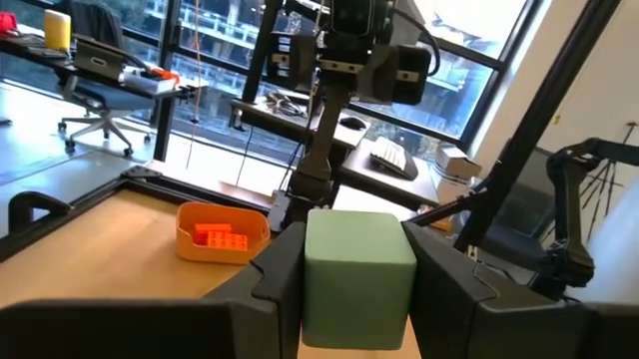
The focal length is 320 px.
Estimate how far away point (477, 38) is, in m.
3.22
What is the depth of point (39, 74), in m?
3.05
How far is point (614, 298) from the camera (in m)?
2.82
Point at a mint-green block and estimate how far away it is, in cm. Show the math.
Location: (360, 265)
Edge pixels: (305, 277), (412, 284)
Span in the image = √((412 − 305)² + (284 − 277)²) = 107 px
Real span ≈ 2.8 cm
Distance from the camera = focal length × real span / span in the image = 320 × 2.8 / 107 = 8.4 cm
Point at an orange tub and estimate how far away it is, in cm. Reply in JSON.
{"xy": [247, 220], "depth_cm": 60.8}
